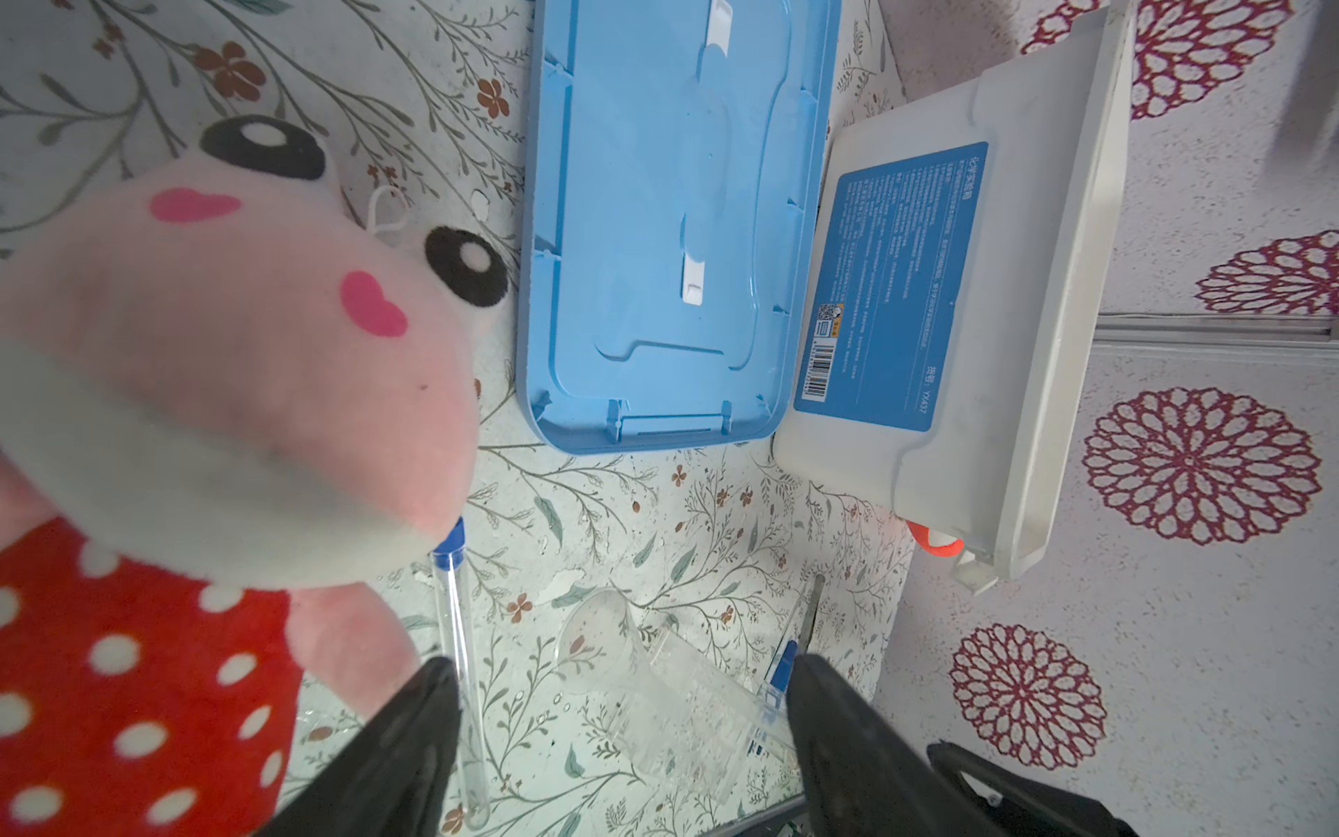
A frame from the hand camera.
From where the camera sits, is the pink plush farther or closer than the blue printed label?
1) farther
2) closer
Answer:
2)
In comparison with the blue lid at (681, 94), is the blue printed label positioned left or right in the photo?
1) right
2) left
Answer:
1)
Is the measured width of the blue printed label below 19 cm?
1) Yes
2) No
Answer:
1)
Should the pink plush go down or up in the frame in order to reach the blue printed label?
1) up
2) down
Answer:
1)
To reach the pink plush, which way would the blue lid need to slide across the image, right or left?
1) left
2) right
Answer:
1)
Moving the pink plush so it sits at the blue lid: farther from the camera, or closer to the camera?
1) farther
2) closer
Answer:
1)
